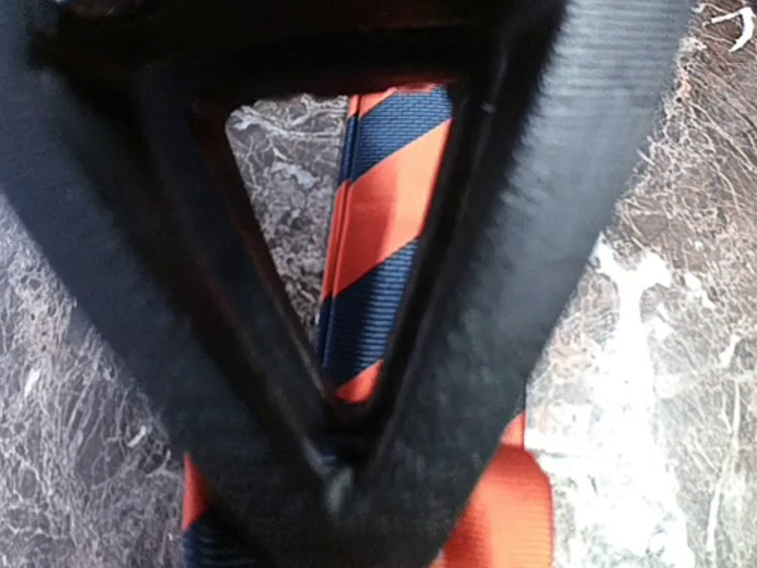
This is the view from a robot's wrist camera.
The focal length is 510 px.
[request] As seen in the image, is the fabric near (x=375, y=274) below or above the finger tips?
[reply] Above
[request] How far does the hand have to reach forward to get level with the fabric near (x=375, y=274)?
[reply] 4.5cm
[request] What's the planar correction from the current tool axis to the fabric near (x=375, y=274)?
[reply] Left by 0.2cm and up by 3.0cm
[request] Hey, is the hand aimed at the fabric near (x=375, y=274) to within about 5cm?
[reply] Yes
